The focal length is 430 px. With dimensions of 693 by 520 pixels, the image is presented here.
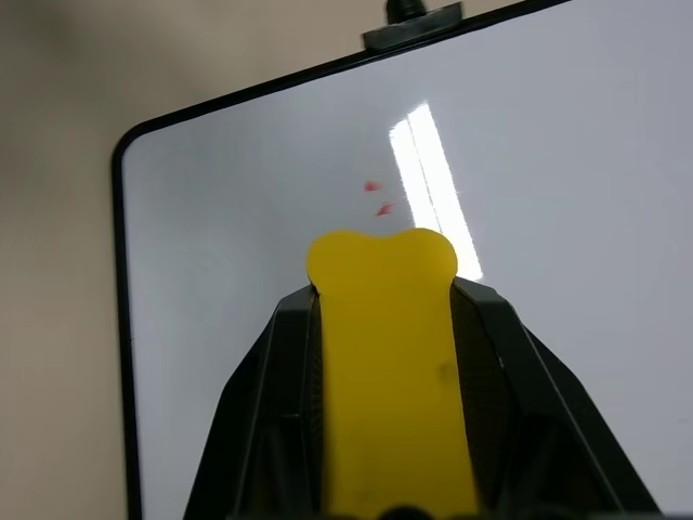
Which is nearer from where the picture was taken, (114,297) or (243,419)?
(243,419)

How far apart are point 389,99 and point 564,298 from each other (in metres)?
0.076

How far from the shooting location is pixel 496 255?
0.382 feet

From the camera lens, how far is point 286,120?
5.25 inches

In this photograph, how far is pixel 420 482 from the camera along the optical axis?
77 mm

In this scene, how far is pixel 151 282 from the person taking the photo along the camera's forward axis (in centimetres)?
13.5

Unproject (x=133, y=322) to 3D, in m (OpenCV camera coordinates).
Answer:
(-0.066, 0.020, 0.135)

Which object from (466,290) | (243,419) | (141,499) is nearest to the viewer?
(243,419)

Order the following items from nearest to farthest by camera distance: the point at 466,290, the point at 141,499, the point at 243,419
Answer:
the point at 243,419
the point at 466,290
the point at 141,499

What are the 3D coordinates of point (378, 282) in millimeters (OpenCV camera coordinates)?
(8, 5, 92)

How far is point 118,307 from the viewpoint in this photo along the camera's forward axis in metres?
0.136

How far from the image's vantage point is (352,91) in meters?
0.131

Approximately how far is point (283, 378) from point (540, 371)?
0.040 meters

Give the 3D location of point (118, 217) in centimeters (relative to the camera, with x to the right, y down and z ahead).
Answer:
(-7.4, -1.4, 14.1)

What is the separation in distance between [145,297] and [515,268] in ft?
0.367

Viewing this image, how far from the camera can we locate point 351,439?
0.080 meters

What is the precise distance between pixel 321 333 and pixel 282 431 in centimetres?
2.8

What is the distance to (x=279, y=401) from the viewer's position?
0.063 meters

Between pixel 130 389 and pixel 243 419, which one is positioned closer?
pixel 243 419

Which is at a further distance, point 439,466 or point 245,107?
point 245,107

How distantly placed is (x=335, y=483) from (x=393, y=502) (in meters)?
0.011

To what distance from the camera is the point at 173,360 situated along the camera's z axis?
12.9 centimetres
